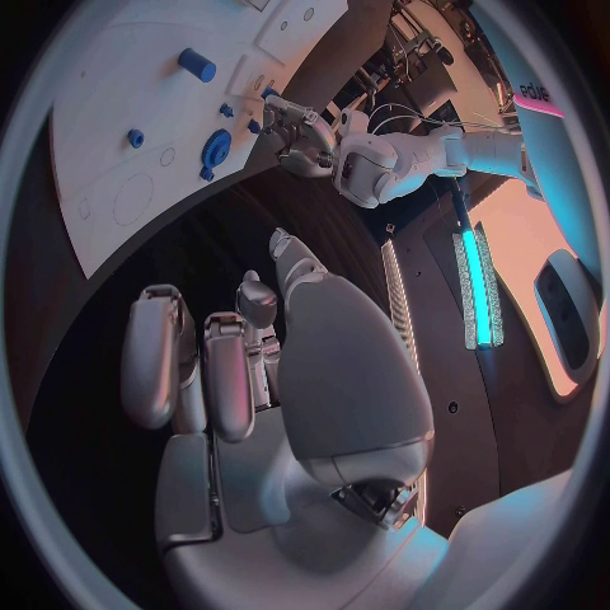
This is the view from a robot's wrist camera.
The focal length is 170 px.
> How far into the scene is the spot at (x=365, y=242), counting from the camera? Answer in m. Digits only.
2.39
> Now find how far the spot at (x=332, y=239) is from the spot at (x=433, y=337). Answer in m. Digits only.
1.20
> What's the distance between the spot at (x=362, y=238) and the spot at (x=220, y=149)? Answer in m. Digits only.
2.44
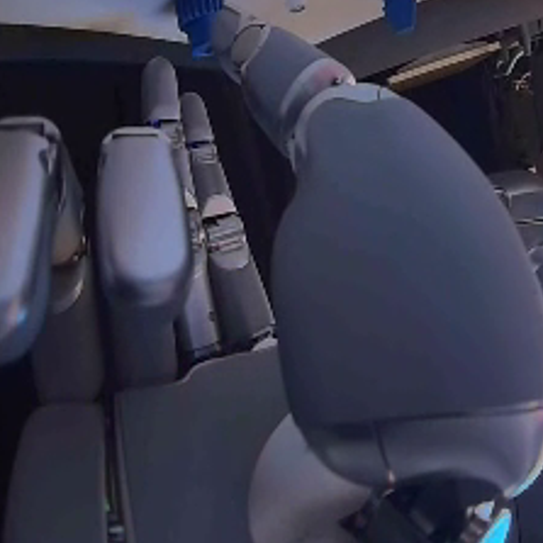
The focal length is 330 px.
> How far into the scene is the spot at (x=157, y=45), counting from the camera? Answer in m. Digits only.
0.16
> Now find how far the spot at (x=157, y=45) is from the spot at (x=37, y=40). Answer in m. Digits only.
0.07
> What's the distance between the spot at (x=152, y=3) and the spot at (x=23, y=3)? Answer in m. Digits only.
0.05
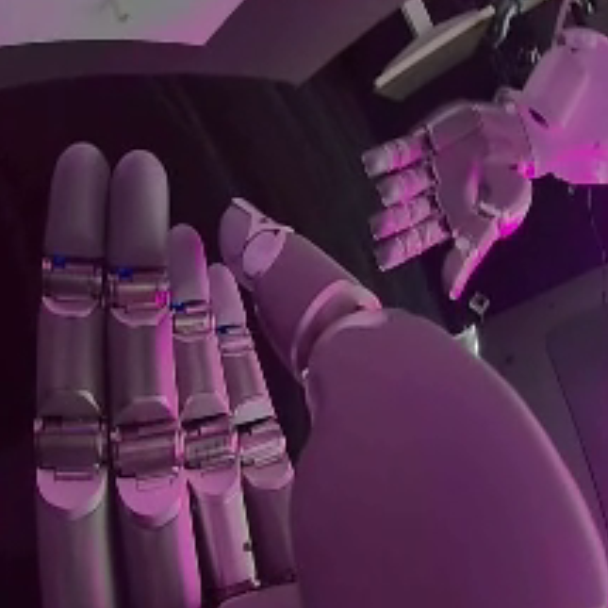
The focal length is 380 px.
> How far into the scene is the spot at (x=600, y=490), counting from the camera? Answer in m. Digits only.
1.30
> Now find how far the spot at (x=241, y=29) is from the spot at (x=496, y=304). Answer in m. Digits only.
3.16
> What's the distance between the spot at (x=41, y=80) and the spot at (x=210, y=182)? Answer in m. Digits only.
0.57
